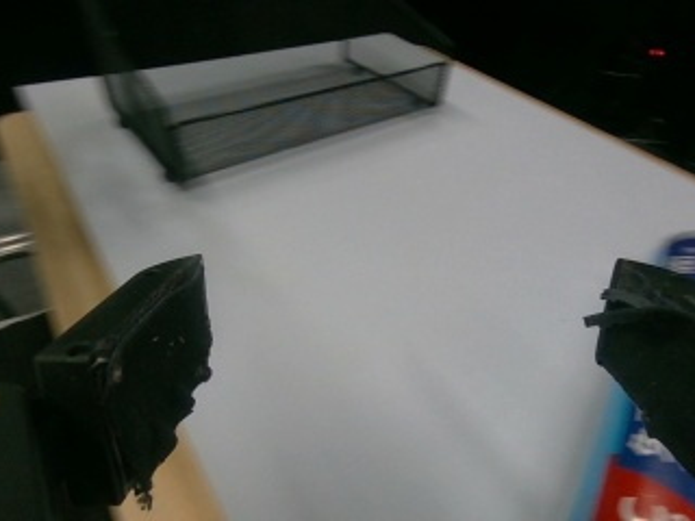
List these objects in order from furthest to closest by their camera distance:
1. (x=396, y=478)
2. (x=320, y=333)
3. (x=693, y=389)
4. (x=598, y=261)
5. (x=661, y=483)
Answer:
1. (x=598, y=261)
2. (x=320, y=333)
3. (x=396, y=478)
4. (x=661, y=483)
5. (x=693, y=389)

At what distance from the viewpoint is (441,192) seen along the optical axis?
41.4cm

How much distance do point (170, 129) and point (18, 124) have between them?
0.210 meters

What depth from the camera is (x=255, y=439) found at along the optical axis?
237mm

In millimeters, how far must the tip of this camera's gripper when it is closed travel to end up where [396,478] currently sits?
153

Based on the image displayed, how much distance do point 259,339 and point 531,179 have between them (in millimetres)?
302

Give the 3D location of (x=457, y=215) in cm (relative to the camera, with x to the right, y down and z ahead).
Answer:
(9.1, -3.7, 38.9)

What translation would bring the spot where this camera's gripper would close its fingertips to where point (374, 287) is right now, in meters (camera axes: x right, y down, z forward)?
(0.008, 0.012, 0.210)

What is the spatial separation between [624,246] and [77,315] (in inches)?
15.70

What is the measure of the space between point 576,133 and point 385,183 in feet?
0.832

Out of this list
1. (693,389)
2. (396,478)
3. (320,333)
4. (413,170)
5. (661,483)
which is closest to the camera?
(693,389)

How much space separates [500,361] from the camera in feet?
0.929

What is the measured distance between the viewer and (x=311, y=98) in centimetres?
40.8

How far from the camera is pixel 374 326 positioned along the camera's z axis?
29.7 cm

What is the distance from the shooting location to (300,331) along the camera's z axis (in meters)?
0.291

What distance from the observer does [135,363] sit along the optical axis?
0.063 meters

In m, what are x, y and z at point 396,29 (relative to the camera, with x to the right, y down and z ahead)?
(0.055, -0.257, 0.522)

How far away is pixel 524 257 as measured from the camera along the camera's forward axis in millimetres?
356

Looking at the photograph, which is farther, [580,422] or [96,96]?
[96,96]

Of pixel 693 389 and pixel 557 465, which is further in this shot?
pixel 557 465

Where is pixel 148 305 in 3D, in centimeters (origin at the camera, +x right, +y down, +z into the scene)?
(-2.8, 0.6, 6.7)

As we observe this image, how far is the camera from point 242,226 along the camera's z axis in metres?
0.360

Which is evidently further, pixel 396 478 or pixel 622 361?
pixel 396 478

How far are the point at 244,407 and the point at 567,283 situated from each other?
0.784 feet

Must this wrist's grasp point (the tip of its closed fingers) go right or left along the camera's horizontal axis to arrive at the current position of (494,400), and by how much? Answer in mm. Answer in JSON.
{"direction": "right", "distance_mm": 72}

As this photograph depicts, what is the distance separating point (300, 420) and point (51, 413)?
200mm

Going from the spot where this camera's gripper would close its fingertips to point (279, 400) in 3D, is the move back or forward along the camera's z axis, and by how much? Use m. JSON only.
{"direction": "forward", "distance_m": 0.142}
